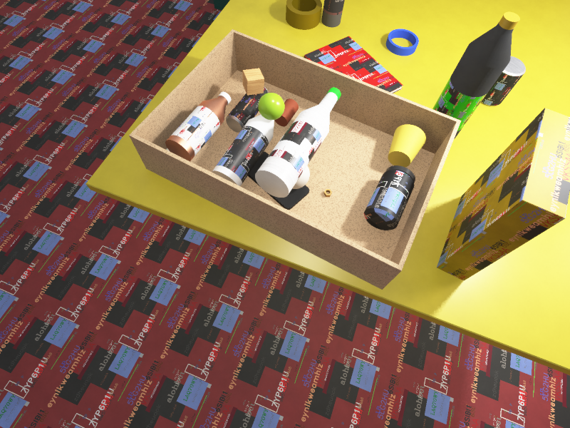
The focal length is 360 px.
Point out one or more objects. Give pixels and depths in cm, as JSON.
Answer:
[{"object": "jar", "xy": [390, 198], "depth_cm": 74.3}, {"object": "cylinder", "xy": [288, 112], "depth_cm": 89.3}, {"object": "cup", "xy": [405, 145], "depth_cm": 82.0}, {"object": "box", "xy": [512, 198], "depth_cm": 53.8}]

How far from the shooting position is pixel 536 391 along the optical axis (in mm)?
1227

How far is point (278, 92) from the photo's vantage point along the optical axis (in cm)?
97.4

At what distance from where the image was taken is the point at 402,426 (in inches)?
45.71

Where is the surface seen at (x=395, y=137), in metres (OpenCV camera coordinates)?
(0.263, -0.183, 0.852)

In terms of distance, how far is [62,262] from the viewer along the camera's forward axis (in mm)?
1366

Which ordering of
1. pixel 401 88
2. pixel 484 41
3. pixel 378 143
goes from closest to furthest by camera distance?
pixel 484 41 → pixel 378 143 → pixel 401 88

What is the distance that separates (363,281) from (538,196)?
34.5 cm

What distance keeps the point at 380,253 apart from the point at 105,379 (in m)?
1.020

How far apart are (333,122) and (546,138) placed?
48.4 cm

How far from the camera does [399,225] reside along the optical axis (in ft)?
2.623

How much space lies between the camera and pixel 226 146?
0.880 metres

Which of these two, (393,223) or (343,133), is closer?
(393,223)

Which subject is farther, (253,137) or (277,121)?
(277,121)

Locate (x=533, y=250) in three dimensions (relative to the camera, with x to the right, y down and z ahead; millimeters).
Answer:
(550, 80, 788)

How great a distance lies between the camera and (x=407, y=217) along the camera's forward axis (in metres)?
0.809

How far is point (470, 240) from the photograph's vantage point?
2.071ft

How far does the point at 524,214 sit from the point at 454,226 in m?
0.258
